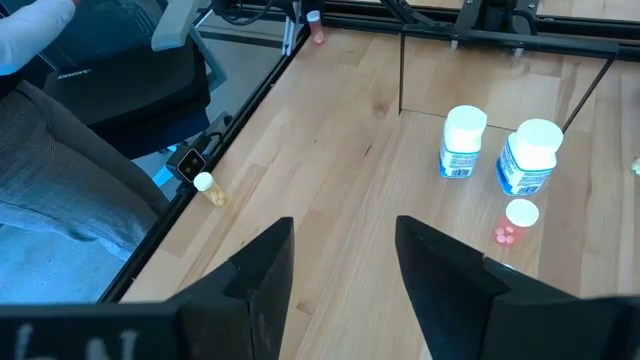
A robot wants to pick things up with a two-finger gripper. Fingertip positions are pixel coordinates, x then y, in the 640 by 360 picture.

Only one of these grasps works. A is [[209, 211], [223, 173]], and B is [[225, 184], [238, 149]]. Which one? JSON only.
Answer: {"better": "A", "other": "finger_hits_object"}

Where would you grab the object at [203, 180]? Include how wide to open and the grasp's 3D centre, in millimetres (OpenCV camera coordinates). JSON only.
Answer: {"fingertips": [[199, 200], [224, 180]], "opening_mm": 46, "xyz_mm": [-157, 18, 479]}

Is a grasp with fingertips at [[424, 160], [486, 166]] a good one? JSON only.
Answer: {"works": false, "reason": "misses"}

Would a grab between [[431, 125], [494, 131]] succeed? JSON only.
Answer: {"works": true}

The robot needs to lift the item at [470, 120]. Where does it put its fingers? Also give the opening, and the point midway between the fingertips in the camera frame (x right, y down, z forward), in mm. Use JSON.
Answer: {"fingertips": [[433, 133], [491, 145]], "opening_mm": 63, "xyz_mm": [163, -44, 367]}

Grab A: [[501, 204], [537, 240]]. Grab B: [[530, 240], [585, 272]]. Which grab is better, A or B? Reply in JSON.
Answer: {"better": "A", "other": "finger_hits_object"}

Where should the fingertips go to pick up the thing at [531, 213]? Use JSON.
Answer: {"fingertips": [[491, 211], [537, 239]]}

